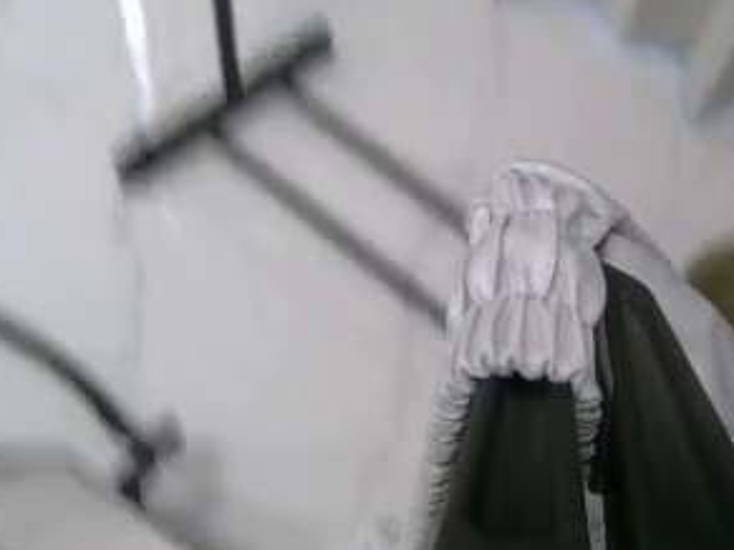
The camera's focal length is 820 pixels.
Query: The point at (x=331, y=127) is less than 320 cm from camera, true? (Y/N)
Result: Y
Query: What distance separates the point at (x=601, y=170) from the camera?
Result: 129 cm
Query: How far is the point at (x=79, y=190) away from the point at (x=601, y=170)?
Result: 77 cm
